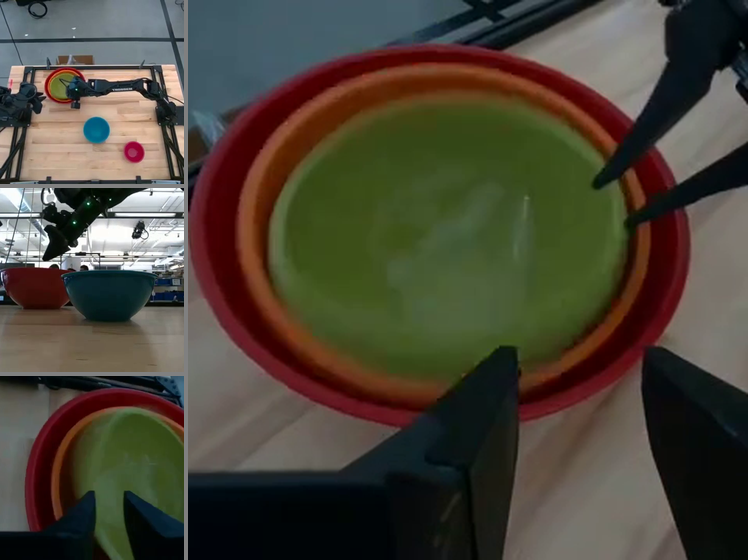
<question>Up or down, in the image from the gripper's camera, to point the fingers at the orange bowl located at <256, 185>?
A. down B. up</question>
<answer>B. up</answer>
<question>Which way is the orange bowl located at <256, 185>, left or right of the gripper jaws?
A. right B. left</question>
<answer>B. left</answer>
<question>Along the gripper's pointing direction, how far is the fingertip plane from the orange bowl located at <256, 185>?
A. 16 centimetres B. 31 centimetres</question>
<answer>A. 16 centimetres</answer>
